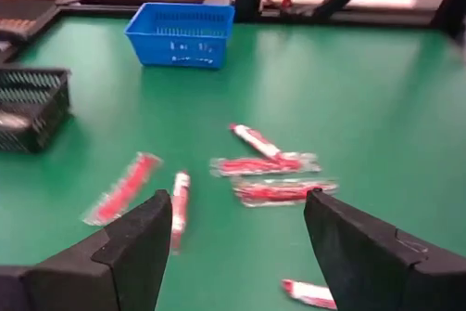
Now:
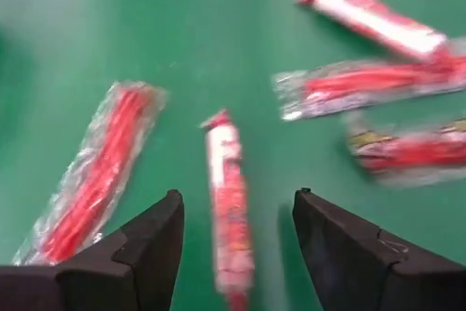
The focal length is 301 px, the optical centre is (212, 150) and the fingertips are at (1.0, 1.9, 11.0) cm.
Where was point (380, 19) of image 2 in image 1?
[257, 140]
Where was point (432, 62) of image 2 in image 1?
[275, 160]
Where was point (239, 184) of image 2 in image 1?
[185, 196]
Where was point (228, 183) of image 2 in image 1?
[180, 194]
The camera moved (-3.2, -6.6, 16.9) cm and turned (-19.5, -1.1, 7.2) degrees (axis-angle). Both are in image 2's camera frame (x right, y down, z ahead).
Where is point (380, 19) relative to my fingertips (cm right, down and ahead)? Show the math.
In image 1: (257, 140)
Lens distortion: small
Without the rotation = (257, 140) rotated by (19.5, 1.1, -7.2) degrees = (258, 25)
Parallax in x = 258 − 380 = -122 px
Pixels from centre = 258 − 212 = 46 px
Depth = (focal length × move right − pixels from centre × move ahead) ÷ parallax = (301 × (-3.2) − 46 × 16.9) ÷ (-122) = (-963.2 − 777.4) ÷ (-122) = -1740.6 ÷ (-122) = 14.3 cm
Right of the camera = (x − centre x) × depth ÷ focal length = (380 − 212) × 14.3 ÷ 301 = 8.0 cm
Down from the camera = (y − centre y) × depth ÷ focal length = (19 − 150) × 14.3 ÷ 301 = -6.2 cm
From the fingertips = (right, down, depth) − fingertips = (8.0, -6.2, 14.3) − (1.0, 1.9, 11.0) = (7.0, -8.1, 3.3) cm
Would the fingertips close on that exact spot? no
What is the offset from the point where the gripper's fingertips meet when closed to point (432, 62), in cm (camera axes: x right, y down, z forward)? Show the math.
In image 1: (275, 160)
Lens distortion: small
Without the rotation = (275, 160) rotated by (19.5, 1.1, -7.2) degrees = (279, 46)
Parallax in x = 279 − 432 = -153 px
Pixels from centre = 279 − 212 = 67 px
Depth = (focal length × move right − pixels from centre × move ahead) ÷ parallax = (301 × (-3.2) − 67 × 16.9) ÷ (-153) = (-963.2 − 1132.3) ÷ (-153) = -2095.5 ÷ (-153) = 13.7 cm
Right of the camera = (x − centre x) × depth ÷ focal length = (432 − 212) × 13.7 ÷ 301 = 10.0 cm
Down from the camera = (y − centre y) × depth ÷ focal length = (62 − 150) × 13.7 ÷ 301 = -4.0 cm
From the fingertips = (right, down, depth) − fingertips = (10.0, -4.0, 13.7) − (1.0, 1.9, 11.0) = (9.0, -5.9, 2.7) cm
Would the fingertips close on that exact spot? no
